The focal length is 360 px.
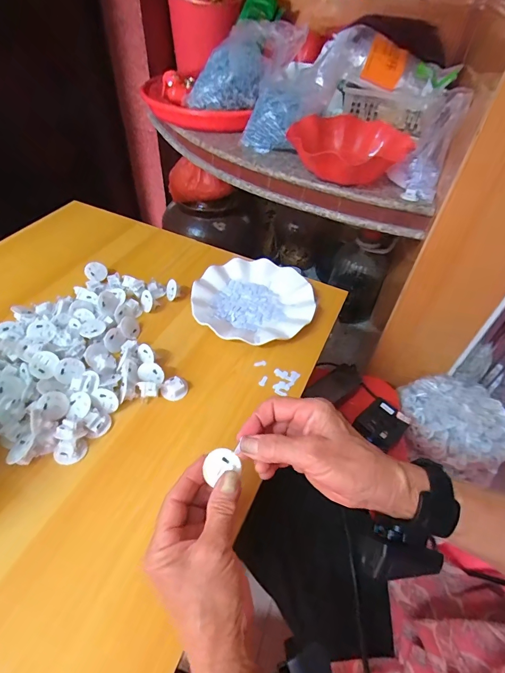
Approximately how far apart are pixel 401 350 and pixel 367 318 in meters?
0.364

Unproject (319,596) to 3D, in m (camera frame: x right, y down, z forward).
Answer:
(0.078, 0.300, 0.420)

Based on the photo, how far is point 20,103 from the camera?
1038mm

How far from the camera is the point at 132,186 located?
123.8cm

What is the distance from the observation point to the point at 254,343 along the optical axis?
49.7 centimetres

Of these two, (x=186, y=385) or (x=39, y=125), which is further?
(x=39, y=125)

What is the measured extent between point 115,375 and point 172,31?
1094 mm

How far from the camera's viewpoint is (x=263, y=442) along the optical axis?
11.89 inches

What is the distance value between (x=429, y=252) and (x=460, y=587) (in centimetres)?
51.7

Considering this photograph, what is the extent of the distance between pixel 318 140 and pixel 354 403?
52.1 centimetres

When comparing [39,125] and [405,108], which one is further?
[39,125]

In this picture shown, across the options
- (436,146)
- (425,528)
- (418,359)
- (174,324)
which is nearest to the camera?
(425,528)

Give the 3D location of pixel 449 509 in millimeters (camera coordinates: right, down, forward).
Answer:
(156, 137, 289)

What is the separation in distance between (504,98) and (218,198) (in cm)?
71.8

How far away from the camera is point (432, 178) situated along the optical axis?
2.210 feet

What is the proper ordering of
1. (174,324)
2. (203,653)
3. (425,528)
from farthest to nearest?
(174,324) → (425,528) → (203,653)

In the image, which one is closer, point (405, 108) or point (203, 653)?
point (203, 653)

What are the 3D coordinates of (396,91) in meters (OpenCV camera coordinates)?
(0.282, -0.480, 0.712)

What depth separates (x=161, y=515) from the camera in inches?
11.60

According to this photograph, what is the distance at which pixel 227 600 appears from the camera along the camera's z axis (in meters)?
0.250

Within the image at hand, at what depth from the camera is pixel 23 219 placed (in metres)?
1.273

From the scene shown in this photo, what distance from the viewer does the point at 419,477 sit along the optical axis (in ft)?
0.961

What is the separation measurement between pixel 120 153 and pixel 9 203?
0.424 m
